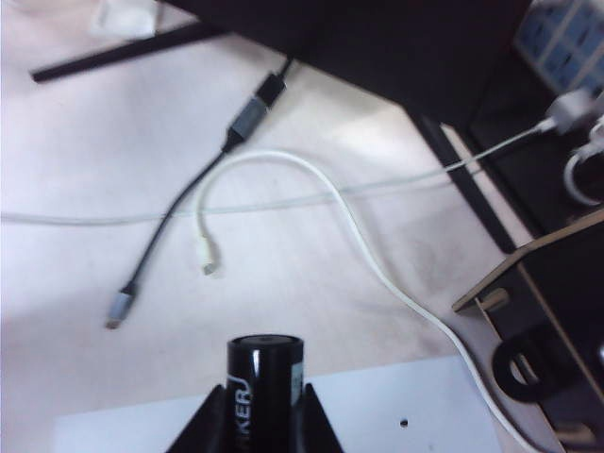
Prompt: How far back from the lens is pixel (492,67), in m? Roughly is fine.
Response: 0.28m.

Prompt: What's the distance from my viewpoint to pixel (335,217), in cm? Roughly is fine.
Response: 36cm.

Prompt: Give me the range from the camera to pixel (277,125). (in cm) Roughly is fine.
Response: 40cm.

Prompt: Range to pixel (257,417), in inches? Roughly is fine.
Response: 4in.

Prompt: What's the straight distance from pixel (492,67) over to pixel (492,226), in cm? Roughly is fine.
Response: 13cm.

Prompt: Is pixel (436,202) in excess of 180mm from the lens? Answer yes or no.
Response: Yes.

